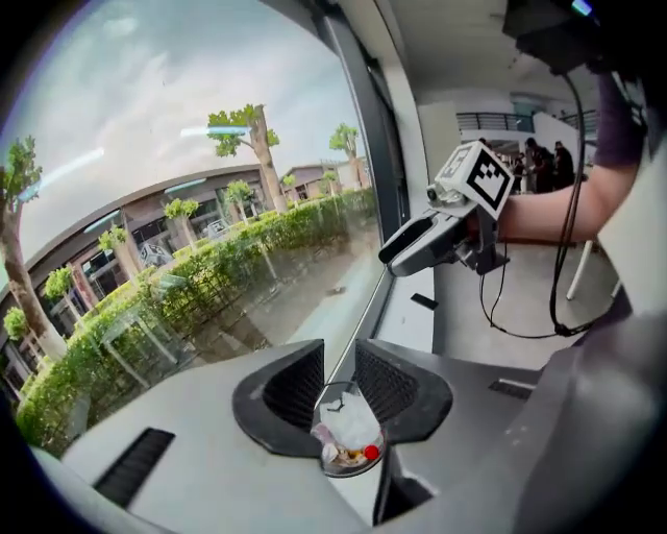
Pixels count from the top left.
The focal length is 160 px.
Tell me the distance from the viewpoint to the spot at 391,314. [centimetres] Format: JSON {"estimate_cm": 80.0}
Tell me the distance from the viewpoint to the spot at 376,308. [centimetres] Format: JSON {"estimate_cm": 80.1}
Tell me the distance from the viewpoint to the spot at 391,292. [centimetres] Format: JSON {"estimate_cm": 93.6}
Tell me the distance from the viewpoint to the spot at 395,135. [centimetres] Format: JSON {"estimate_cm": 114.5}
